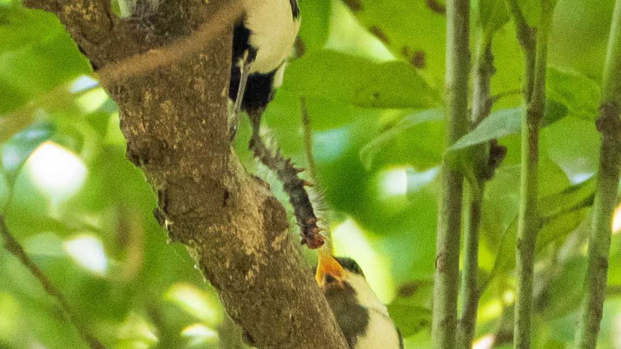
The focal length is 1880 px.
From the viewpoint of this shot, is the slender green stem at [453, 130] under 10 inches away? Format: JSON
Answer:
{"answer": false}
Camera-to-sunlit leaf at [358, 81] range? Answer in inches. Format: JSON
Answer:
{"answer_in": 26.1}
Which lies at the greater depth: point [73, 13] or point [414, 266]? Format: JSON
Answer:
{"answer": "point [414, 266]"}
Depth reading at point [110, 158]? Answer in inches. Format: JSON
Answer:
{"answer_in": 32.9}
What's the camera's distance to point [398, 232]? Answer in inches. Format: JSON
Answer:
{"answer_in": 31.4}
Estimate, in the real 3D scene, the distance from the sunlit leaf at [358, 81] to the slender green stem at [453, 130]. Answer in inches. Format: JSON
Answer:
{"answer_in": 1.6}
